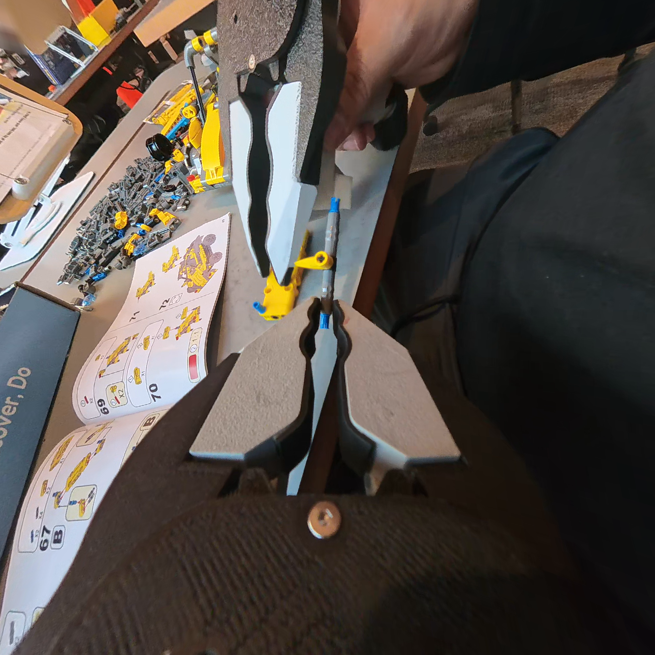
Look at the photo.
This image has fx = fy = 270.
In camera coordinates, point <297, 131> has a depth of 130 mm.
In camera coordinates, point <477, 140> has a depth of 1089 mm.
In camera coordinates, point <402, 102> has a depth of 191 mm.
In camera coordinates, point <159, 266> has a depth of 281 mm.
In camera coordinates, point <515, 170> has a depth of 247 mm.
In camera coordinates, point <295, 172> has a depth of 137 mm.
